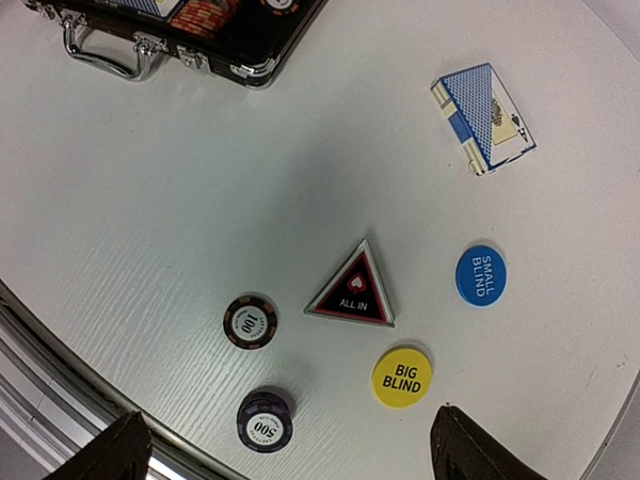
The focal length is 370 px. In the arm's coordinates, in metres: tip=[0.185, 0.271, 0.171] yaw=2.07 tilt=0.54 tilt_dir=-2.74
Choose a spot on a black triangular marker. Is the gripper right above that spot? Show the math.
Black triangular marker: at (354, 296)
Spot straight below the gripper: (276, 337)
Offset right in the image ≈ 0.058 m
Offset up in the image ≈ 0.030 m
Image right, in the arm's axes = (cos(yaw), sin(yaw)) = (cos(2.07), sin(2.07)) = (-0.479, 0.878)
Image up, in the arm's axes = (-sin(yaw), cos(yaw)) = (-0.878, -0.479)
Move = offset right * image right + offset up * image up = 0.058 * (-0.479, 0.878) + 0.030 * (-0.878, -0.479) = (-0.054, 0.037) m
Target = tip + move = (0.185, 0.271) + (-0.054, 0.037) = (0.131, 0.308) m
Length of the move = sqrt((-0.054)^2 + 0.037^2) = 0.065 m
Lined up (within 0.02 m)? 0.065 >= 0.02, so no
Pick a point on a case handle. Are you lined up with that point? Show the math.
Case handle: at (145, 48)
Spot straight below the gripper: (276, 337)
Offset right in the image ≈ -0.103 m
Offset up in the image ≈ 0.226 m
Image right, in the arm's axes = (cos(yaw), sin(yaw)) = (cos(2.07), sin(2.07)) = (-0.479, 0.878)
Image up, in the arm's axes = (-sin(yaw), cos(yaw)) = (-0.878, -0.479)
Move = offset right * image right + offset up * image up = -0.103 * (-0.479, 0.878) + 0.226 * (-0.878, -0.479) = (-0.149, -0.199) m
Target = tip + move = (0.185, 0.271) + (-0.149, -0.199) = (0.036, 0.072) m
Length of the move = sqrt((-0.149)^2 + (-0.199)^2) = 0.249 m
Lined up (within 0.02 m)? 0.249 >= 0.02, so no
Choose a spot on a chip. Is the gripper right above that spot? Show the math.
Chip: at (250, 320)
Spot straight below the gripper: (276, 337)
Offset right in the image ≈ -0.019 m
Offset up in the image ≈ 0.013 m
Image right, in the arm's axes = (cos(yaw), sin(yaw)) = (cos(2.07), sin(2.07)) = (-0.479, 0.878)
Image up, in the arm's axes = (-sin(yaw), cos(yaw)) = (-0.878, -0.479)
Move = offset right * image right + offset up * image up = -0.019 * (-0.479, 0.878) + 0.013 * (-0.878, -0.479) = (-0.002, -0.023) m
Target = tip + move = (0.185, 0.271) + (-0.002, -0.023) = (0.183, 0.248) m
Length of the move = sqrt((-0.002)^2 + (-0.023)^2) = 0.023 m
Lined up (within 0.02 m)? 0.023 >= 0.02, so no
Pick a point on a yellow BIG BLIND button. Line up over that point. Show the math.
Yellow BIG BLIND button: at (401, 376)
Spot straight below the gripper: (276, 337)
Offset right in the image ≈ 0.097 m
Offset up in the image ≈ -0.036 m
Image right, in the arm's axes = (cos(yaw), sin(yaw)) = (cos(2.07), sin(2.07)) = (-0.479, 0.878)
Image up, in the arm's axes = (-sin(yaw), cos(yaw)) = (-0.878, -0.479)
Move = offset right * image right + offset up * image up = 0.097 * (-0.479, 0.878) + (-0.036) * (-0.878, -0.479) = (-0.015, 0.102) m
Target = tip + move = (0.185, 0.271) + (-0.015, 0.102) = (0.170, 0.373) m
Length of the move = sqrt((-0.015)^2 + 0.102^2) = 0.103 m
Already lined up (within 0.02 m)? 0.103 >= 0.02, so no
